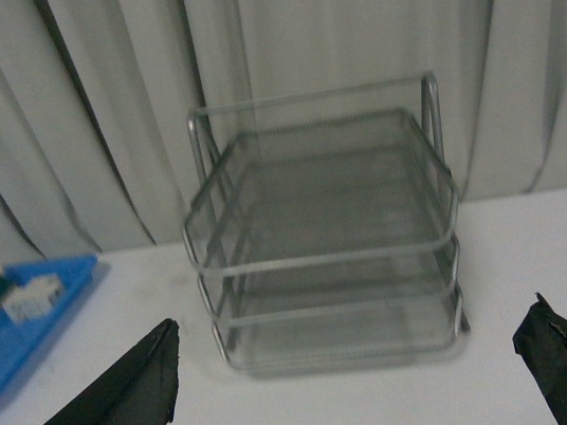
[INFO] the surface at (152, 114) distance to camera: 63.6 cm
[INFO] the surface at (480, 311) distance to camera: 48.0 cm
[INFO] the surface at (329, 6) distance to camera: 55.3 cm
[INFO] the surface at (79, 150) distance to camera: 66.3 cm
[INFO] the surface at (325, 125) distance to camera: 63.1 cm
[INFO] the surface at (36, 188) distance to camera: 70.5 cm
